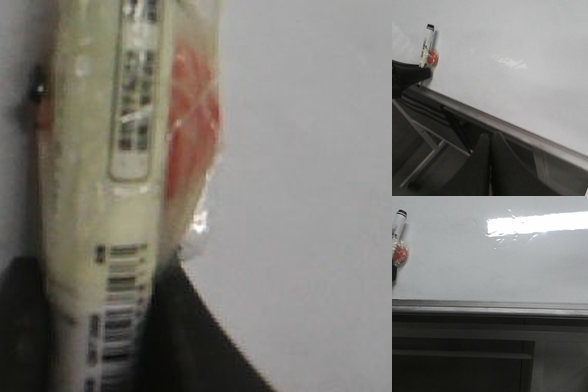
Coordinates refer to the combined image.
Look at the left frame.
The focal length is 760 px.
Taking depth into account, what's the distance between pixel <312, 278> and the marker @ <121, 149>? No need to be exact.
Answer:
6 centimeters or so.
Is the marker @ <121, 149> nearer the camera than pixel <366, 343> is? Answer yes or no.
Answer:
Yes.
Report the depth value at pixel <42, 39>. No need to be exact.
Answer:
11 centimeters, roughly.
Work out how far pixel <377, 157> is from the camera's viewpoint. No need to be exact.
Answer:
Approximately 13 centimeters.
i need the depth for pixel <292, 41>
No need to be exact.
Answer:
Somewhere near 12 centimeters.
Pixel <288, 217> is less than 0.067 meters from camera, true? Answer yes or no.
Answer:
No.
